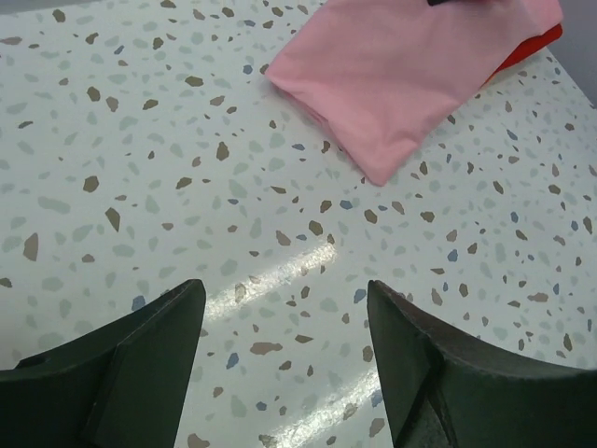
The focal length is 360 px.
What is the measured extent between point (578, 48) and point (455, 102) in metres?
0.418

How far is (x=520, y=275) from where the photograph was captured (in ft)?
1.488

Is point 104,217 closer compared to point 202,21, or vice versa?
point 104,217

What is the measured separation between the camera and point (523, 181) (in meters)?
0.512

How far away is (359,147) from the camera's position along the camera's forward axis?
0.436 metres

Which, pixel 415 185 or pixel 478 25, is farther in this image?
pixel 415 185

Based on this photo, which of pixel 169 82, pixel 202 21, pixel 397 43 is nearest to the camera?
pixel 397 43

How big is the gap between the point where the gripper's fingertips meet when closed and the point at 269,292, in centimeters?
23.1

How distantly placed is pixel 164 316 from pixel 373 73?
39.2 centimetres

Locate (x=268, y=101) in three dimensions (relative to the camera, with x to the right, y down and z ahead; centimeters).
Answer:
(-4.6, -15.8, 45.6)

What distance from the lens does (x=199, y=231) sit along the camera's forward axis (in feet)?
1.242

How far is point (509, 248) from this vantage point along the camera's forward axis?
46.5cm

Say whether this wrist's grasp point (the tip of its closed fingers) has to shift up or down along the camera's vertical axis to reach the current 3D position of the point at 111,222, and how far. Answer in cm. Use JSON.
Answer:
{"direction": "up", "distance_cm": 2.9}

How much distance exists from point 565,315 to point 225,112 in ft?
1.605

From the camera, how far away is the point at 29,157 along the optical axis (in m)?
0.364

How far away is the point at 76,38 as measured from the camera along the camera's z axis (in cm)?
42.4

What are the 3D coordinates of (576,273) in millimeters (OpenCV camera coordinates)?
(359, 62, 475)

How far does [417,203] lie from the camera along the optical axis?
455 millimetres

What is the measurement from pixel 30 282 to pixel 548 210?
620 mm

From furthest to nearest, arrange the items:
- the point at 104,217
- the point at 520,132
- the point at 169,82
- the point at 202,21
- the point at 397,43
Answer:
the point at 520,132
the point at 202,21
the point at 169,82
the point at 397,43
the point at 104,217

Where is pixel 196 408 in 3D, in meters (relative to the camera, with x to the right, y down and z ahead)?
(-0.096, 0.162, 0.322)

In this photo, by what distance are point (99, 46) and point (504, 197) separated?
549 millimetres

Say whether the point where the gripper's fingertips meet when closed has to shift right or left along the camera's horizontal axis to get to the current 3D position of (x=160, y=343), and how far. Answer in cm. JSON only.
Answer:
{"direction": "left", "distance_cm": 3.2}

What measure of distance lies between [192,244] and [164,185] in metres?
0.073

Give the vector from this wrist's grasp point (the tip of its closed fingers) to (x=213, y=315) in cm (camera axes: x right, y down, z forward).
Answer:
(-8.1, 6.2, 20.4)

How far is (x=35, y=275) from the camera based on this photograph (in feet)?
1.078
